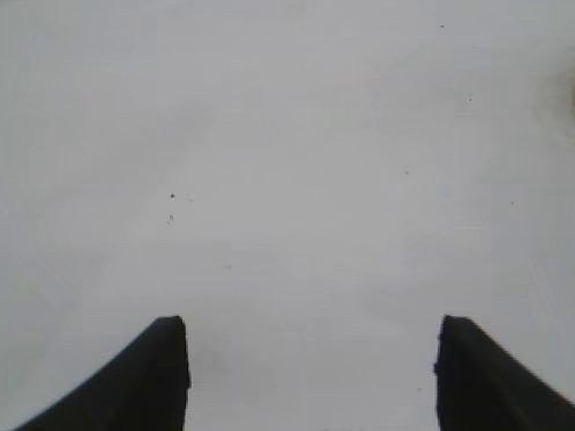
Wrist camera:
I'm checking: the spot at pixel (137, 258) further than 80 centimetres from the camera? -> No.
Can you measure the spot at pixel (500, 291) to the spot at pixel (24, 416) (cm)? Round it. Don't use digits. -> Twenty-nine centimetres.
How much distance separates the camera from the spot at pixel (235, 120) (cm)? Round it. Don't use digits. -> Forty-eight centimetres.
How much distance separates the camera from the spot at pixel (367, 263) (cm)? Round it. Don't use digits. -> Forty centimetres.
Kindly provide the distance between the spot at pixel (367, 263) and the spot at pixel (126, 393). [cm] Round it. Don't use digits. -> Thirty-two centimetres.
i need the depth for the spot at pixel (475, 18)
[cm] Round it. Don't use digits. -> Fifty-four centimetres.
